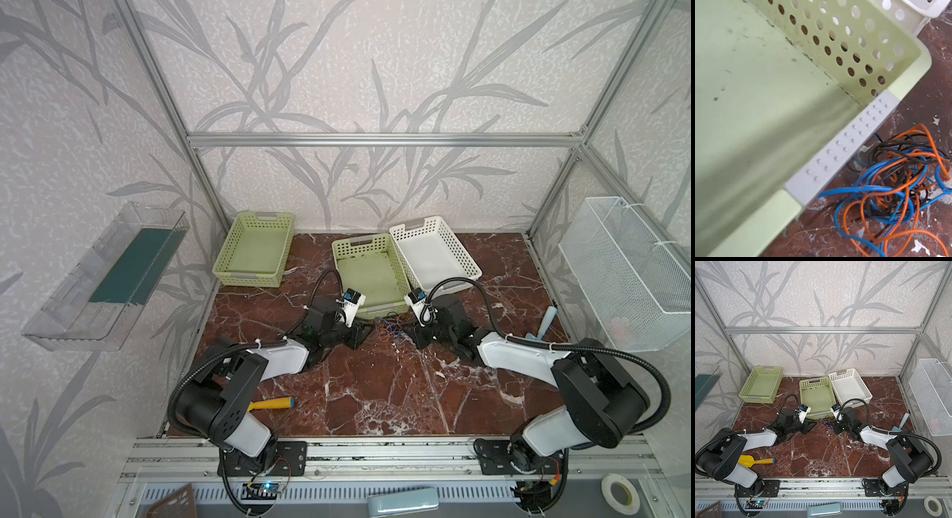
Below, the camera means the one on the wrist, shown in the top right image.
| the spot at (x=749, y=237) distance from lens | 8.1 centimetres |
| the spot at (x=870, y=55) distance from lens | 20.0 centimetres |
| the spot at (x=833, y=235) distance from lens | 16.5 centimetres |
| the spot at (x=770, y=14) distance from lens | 26.1 centimetres |
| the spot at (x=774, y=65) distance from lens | 23.4 centimetres |
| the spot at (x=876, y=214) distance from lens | 17.1 centimetres |
